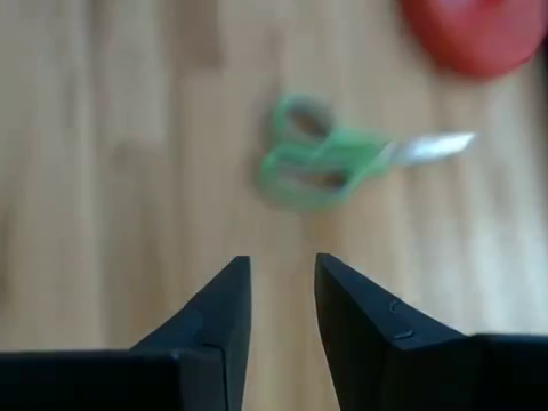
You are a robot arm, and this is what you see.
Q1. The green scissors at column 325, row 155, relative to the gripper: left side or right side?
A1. right

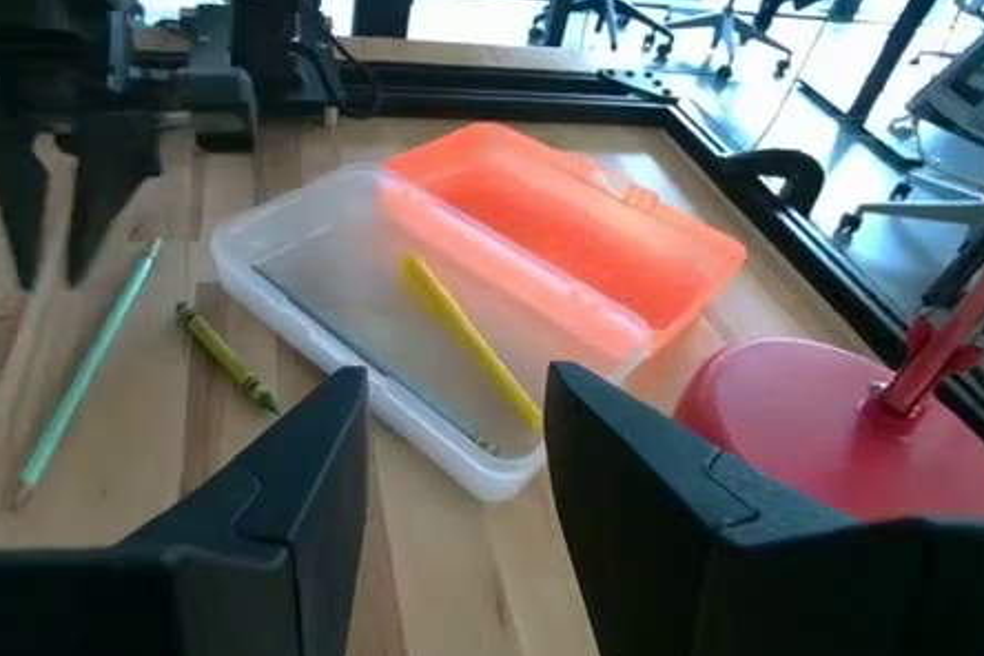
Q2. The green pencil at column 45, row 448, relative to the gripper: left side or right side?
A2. left

